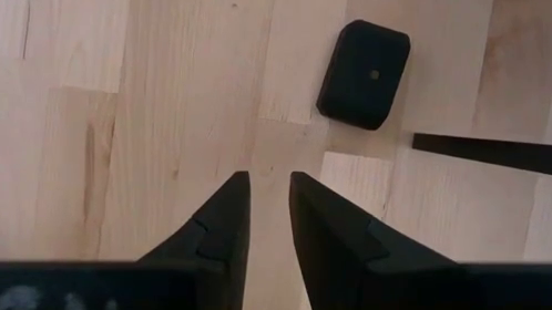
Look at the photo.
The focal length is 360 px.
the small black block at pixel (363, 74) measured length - 6 centimetres
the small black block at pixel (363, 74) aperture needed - 4 centimetres
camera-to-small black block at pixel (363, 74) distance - 21 centimetres
